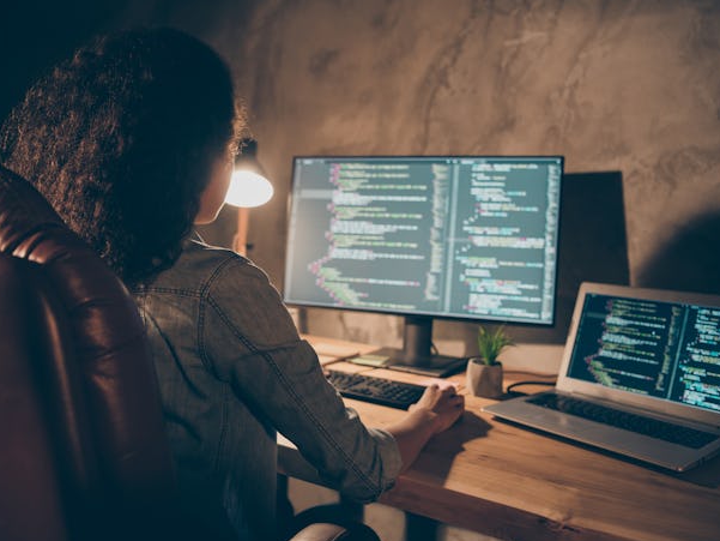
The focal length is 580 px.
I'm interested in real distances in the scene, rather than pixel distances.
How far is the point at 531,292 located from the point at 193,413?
2.81 ft

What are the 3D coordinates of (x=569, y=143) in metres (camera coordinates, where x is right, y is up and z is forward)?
(0.53, 0.32, 1.47)

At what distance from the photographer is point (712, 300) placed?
109 cm

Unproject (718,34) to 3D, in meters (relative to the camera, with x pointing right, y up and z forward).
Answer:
(0.79, 0.52, 1.30)

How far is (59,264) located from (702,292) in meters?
1.34

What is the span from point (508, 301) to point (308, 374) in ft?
2.41

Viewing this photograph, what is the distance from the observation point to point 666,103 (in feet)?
4.46

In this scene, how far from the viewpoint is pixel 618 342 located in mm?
1189

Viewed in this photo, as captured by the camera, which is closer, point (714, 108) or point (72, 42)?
point (714, 108)

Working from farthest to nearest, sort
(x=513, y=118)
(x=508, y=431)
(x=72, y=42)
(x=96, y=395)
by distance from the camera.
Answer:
(x=72, y=42), (x=513, y=118), (x=508, y=431), (x=96, y=395)

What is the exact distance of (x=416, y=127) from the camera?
5.53ft

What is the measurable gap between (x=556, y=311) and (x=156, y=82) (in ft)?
3.60

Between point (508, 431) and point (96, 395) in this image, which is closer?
point (96, 395)

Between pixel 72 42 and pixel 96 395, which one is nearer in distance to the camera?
pixel 96 395

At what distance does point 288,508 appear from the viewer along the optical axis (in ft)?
5.52

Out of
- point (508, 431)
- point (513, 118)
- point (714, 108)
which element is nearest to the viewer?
point (508, 431)

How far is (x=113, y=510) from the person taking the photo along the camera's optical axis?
45 cm

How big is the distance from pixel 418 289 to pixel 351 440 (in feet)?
2.34

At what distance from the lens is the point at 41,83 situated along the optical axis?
0.83 meters

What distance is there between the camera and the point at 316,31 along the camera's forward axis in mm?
1836

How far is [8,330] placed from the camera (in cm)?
43

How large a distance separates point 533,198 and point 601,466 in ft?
2.12

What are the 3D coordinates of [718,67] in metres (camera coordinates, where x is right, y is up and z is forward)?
(0.79, 0.45, 1.30)
